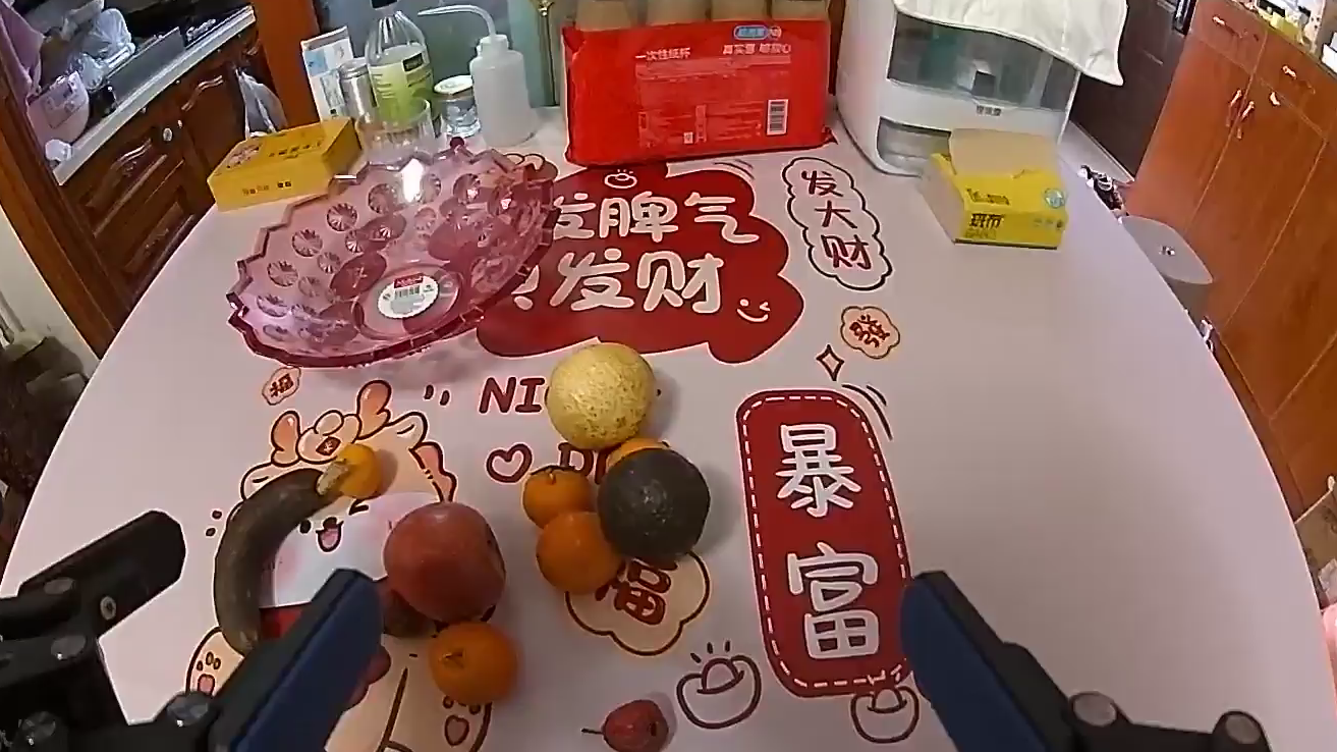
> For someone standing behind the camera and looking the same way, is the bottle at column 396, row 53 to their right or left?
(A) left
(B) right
(A)
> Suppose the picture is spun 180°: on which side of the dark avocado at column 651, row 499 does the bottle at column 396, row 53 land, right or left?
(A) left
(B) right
(B)
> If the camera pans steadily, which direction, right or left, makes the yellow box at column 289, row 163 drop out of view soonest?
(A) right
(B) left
(A)
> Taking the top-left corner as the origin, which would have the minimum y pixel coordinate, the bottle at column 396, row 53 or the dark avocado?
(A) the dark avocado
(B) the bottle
(B)
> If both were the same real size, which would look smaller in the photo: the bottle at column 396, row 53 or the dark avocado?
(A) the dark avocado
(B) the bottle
(B)
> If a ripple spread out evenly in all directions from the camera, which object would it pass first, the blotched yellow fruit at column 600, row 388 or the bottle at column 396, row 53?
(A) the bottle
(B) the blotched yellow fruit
(B)
